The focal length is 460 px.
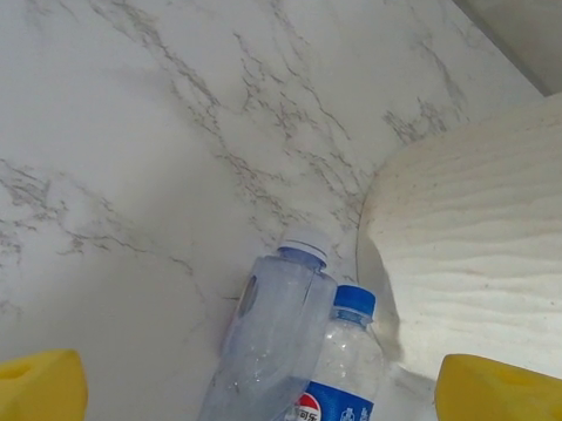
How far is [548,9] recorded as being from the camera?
0.527 meters

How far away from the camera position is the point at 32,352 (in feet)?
0.734

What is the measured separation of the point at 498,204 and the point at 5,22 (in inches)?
11.44

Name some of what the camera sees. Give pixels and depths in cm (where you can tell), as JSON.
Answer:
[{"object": "clear bottle", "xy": [258, 364]}, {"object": "blue-capped bottle", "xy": [334, 412], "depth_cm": 27.3}]

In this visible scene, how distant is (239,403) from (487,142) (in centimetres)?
23.0

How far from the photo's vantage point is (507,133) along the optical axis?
0.305 metres

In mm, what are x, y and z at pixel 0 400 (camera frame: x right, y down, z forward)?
(-43, 29, 67)

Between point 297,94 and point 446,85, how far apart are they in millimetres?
197

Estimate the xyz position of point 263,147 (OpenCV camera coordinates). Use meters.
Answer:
(-0.013, -0.044, 0.326)

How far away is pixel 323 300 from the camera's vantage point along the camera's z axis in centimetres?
27.8

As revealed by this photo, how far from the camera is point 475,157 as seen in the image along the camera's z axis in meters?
0.312

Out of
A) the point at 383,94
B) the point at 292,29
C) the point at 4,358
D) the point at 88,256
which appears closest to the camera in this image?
the point at 4,358

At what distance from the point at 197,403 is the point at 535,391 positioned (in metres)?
0.240

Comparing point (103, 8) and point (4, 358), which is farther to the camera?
point (103, 8)

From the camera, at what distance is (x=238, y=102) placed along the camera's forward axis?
316 millimetres

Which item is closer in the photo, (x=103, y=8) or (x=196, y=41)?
(x=103, y=8)

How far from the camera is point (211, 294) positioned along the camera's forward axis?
29.0 centimetres

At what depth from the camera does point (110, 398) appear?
245mm
